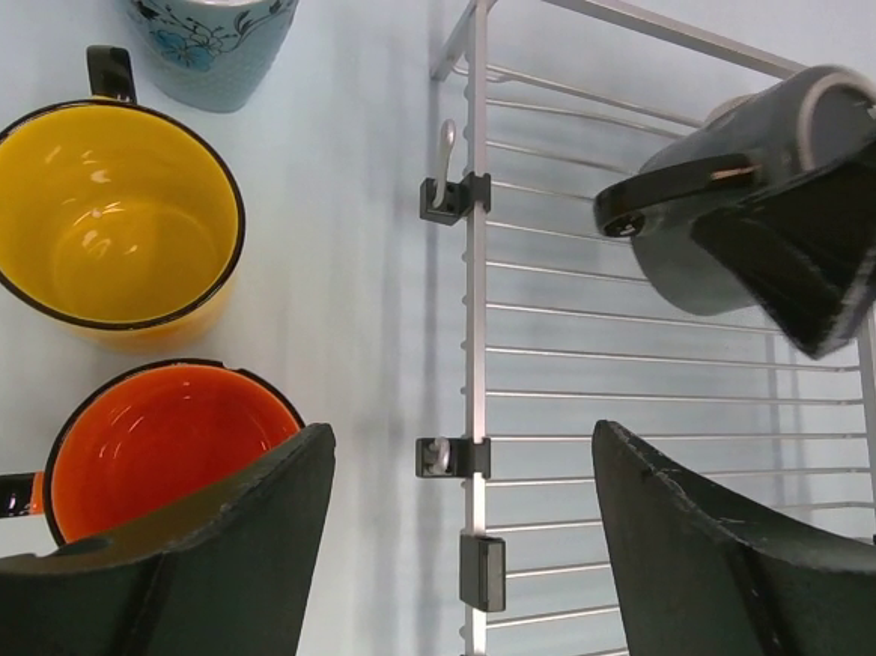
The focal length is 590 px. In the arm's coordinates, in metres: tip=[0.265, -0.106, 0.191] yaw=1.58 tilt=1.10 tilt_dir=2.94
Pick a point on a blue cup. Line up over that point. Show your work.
Blue cup: at (211, 48)
Where the gripper would land: (335, 454)
Error right in the picture ≈ -0.071 m
Error up in the picture ≈ 0.166 m
Picture right, in the arm's axes = (cos(yaw), sin(yaw)) = (cos(1.58), sin(1.58)) = (-0.009, 1.000)
Picture up, in the arm's axes = (-sin(yaw), cos(yaw)) = (-1.000, -0.009)
Move = error right · picture right + error up · picture up = -0.071 · (-0.009, 1.000) + 0.166 · (-1.000, -0.009) = (-0.165, -0.072) m
Target = tip + move = (0.265, -0.106) + (-0.165, -0.072) = (0.100, -0.178) m
Distance to move = √((-0.165)² + (-0.072)²) = 0.180 m
Lined up to begin with (within 0.02 m)? 0.180 ≥ 0.02, so no
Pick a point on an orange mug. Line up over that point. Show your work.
Orange mug: at (178, 425)
Where the gripper would land: (335, 454)
Error right in the picture ≈ -0.077 m
Error up in the picture ≈ 0.013 m
Picture right, in the arm's axes = (cos(yaw), sin(yaw)) = (cos(1.58), sin(1.58)) = (-0.009, 1.000)
Picture up, in the arm's axes = (-sin(yaw), cos(yaw)) = (-1.000, -0.009)
Move = error right · picture right + error up · picture up = -0.077 · (-0.009, 1.000) + 0.013 · (-1.000, -0.009) = (-0.012, -0.077) m
Target = tip + move = (0.265, -0.106) + (-0.012, -0.077) = (0.253, -0.183) m
Distance to move = √((-0.012)² + (-0.077)²) = 0.078 m
Lined up to begin with (within 0.02 m)? 0.078 ≥ 0.02, so no
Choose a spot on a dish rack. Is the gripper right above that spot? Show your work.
Dish rack: at (572, 345)
Where the gripper would land: (335, 454)
Error right in the picture ≈ 0.150 m
Error up in the picture ≈ 0.071 m
Picture right, in the arm's axes = (cos(yaw), sin(yaw)) = (cos(1.58), sin(1.58)) = (-0.009, 1.000)
Picture up, in the arm's axes = (-sin(yaw), cos(yaw)) = (-1.000, -0.009)
Move = error right · picture right + error up · picture up = 0.150 · (-0.009, 1.000) + 0.071 · (-1.000, -0.009) = (-0.072, 0.149) m
Target = tip + move = (0.265, -0.106) + (-0.072, 0.149) = (0.193, 0.043) m
Distance to move = √((-0.072)² + 0.149²) = 0.165 m
Lined up (within 0.02 m)? 0.165 ≥ 0.02, so no
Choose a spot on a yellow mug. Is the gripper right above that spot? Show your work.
Yellow mug: at (113, 217)
Where the gripper would land: (335, 454)
Error right in the picture ≈ -0.111 m
Error up in the picture ≈ 0.110 m
Picture right, in the arm's axes = (cos(yaw), sin(yaw)) = (cos(1.58), sin(1.58)) = (-0.009, 1.000)
Picture up, in the arm's axes = (-sin(yaw), cos(yaw)) = (-1.000, -0.009)
Move = error right · picture right + error up · picture up = -0.111 · (-0.009, 1.000) + 0.110 · (-1.000, -0.009) = (-0.109, -0.112) m
Target = tip + move = (0.265, -0.106) + (-0.109, -0.112) = (0.156, -0.218) m
Distance to move = √((-0.109)² + (-0.112)²) = 0.156 m
Lined up (within 0.02 m)? 0.156 ≥ 0.02, so no
